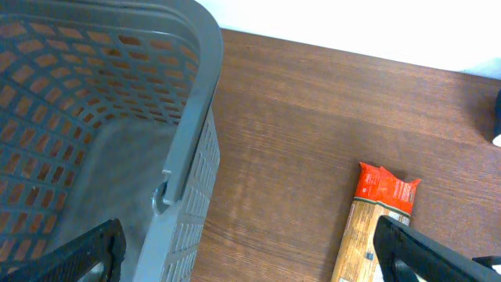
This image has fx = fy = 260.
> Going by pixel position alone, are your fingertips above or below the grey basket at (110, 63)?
below
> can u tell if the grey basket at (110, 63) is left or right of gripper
left
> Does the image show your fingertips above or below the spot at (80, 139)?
below
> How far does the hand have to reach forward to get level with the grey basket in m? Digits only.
0.256
